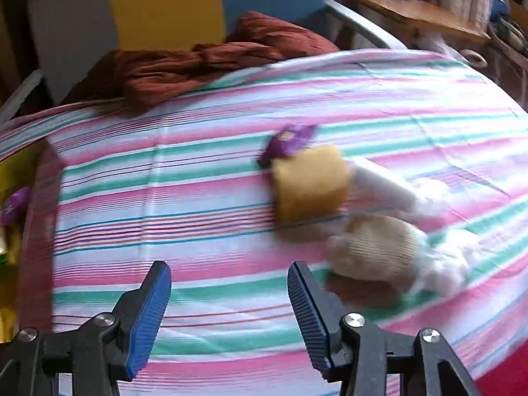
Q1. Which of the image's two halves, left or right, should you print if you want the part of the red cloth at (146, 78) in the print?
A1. left

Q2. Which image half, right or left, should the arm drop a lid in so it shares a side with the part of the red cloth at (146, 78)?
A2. left

